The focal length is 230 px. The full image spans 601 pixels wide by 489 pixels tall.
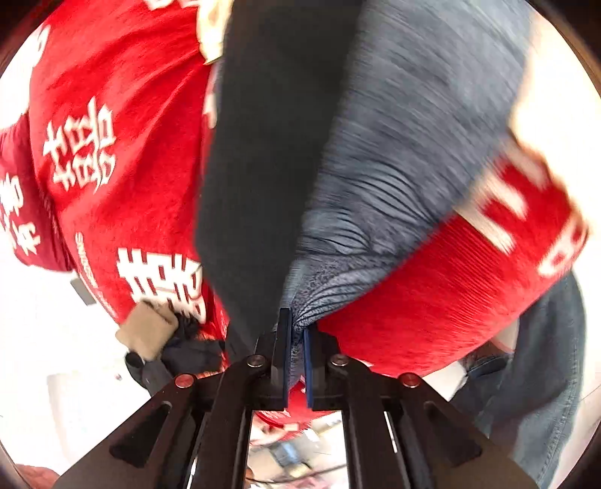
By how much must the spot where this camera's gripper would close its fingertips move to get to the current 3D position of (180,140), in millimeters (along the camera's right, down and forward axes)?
(-237, -273, 253)

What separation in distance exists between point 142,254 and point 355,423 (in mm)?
720

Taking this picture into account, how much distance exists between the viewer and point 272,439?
0.681m

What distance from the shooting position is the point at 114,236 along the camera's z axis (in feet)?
1.681

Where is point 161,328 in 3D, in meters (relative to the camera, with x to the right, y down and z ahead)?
(-0.482, 0.257, 0.697)

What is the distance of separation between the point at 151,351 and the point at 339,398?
88.9cm

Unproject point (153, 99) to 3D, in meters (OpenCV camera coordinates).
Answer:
(-0.266, -0.292, 0.292)

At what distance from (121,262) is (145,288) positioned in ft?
0.469

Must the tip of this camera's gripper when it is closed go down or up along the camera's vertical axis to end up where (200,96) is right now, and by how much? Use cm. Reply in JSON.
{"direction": "up", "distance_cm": 33.9}

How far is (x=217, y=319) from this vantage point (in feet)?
2.562

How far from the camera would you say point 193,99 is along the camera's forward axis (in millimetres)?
328

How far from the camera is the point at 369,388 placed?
62mm

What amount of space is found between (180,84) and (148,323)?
0.770 m

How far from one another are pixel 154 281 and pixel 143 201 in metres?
0.315

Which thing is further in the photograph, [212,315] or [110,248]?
[212,315]

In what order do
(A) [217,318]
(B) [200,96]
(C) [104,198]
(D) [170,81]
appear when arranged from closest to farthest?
(D) [170,81], (B) [200,96], (C) [104,198], (A) [217,318]

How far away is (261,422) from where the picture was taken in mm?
659

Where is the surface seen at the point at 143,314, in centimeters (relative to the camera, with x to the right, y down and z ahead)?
(-57.7, 21.5, 71.4)

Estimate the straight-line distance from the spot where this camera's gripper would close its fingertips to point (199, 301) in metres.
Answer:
0.707

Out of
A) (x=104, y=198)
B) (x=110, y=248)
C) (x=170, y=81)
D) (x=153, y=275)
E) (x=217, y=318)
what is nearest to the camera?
(x=170, y=81)

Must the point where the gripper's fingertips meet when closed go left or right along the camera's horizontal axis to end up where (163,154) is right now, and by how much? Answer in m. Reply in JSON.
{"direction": "left", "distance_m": 0.277}

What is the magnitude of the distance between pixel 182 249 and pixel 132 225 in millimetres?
164

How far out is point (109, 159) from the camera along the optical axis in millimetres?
360

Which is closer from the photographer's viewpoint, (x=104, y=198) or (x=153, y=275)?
(x=104, y=198)

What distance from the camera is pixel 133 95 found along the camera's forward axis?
27.0cm

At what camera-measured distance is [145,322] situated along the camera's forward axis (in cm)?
70.7

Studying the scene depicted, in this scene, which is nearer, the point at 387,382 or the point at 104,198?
the point at 387,382
